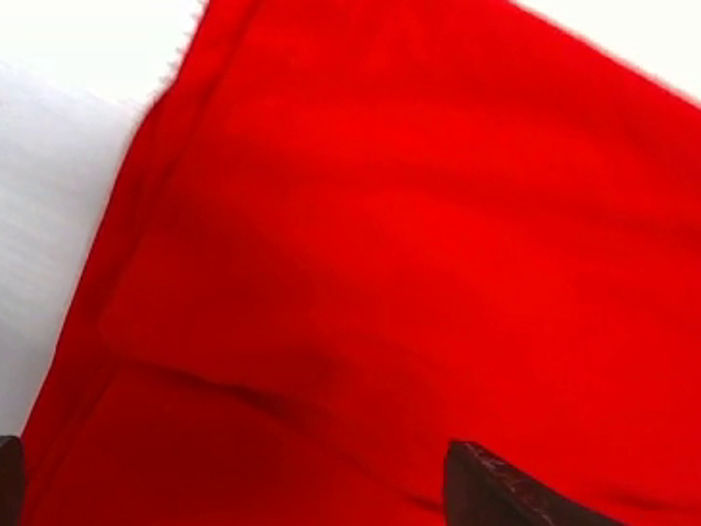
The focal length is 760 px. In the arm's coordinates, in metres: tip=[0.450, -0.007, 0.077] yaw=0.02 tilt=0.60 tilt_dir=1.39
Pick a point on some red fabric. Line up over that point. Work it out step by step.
Red fabric: pixel (406, 225)
Spot straight below the gripper: (211, 375)
Gap right in the image ≈ 0.053 m
Gap up in the image ≈ 0.038 m
Image right, in the arm's axes = (cos(yaw), sin(yaw)) = (cos(0.02), sin(0.02)) = (1.000, 0.020)
Image up, in the arm's axes = (-sin(yaw), cos(yaw)) = (-0.020, 1.000)
Move = gap right × image right + gap up × image up = 0.053 × (1.000, 0.020) + 0.038 × (-0.020, 1.000) = (0.052, 0.039) m
Goal = tip + move = (0.450, -0.007) + (0.052, 0.039) = (0.502, 0.032) m
Distance to move = √(0.052² + 0.039²) = 0.065 m
Lined up before the move (within 0.02 m)? 0.065 ≥ 0.02, so no
